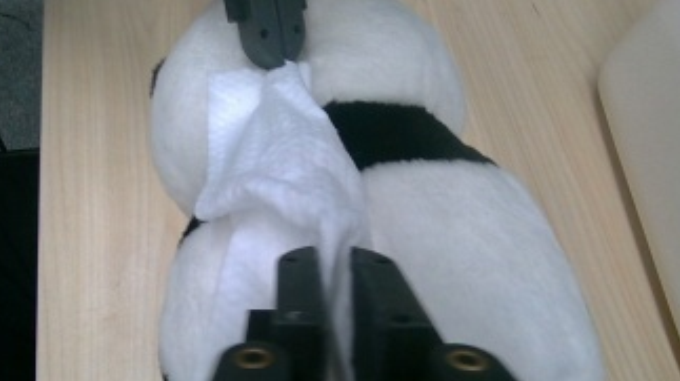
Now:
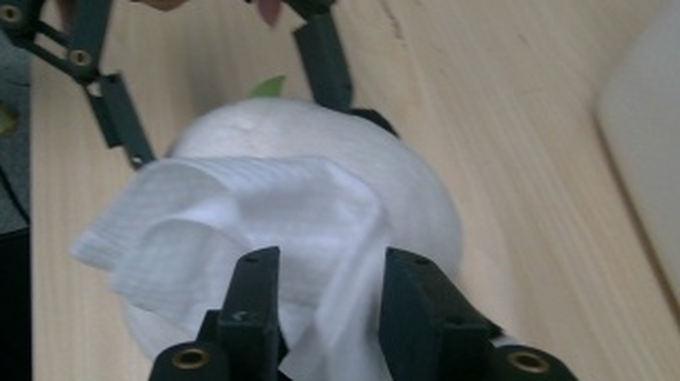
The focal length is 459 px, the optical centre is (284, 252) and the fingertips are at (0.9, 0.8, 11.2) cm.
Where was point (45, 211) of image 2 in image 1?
[55, 134]
